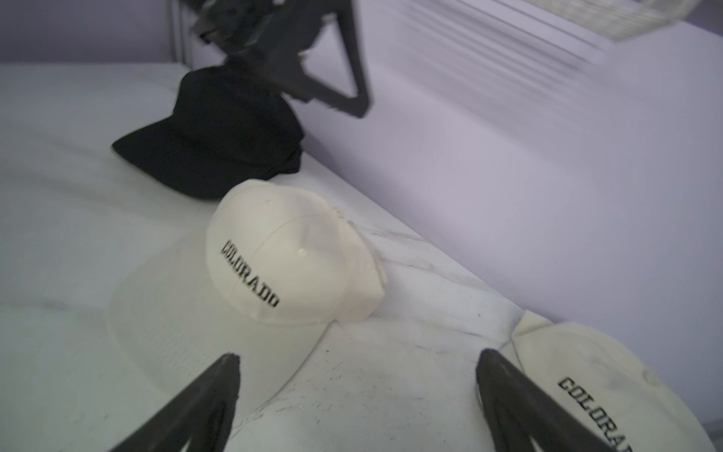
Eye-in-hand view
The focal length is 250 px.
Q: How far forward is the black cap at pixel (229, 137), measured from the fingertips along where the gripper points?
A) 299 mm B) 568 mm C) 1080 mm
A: A
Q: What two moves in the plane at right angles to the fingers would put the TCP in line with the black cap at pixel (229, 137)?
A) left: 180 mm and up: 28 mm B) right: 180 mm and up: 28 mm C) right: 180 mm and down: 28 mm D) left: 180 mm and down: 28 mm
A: A
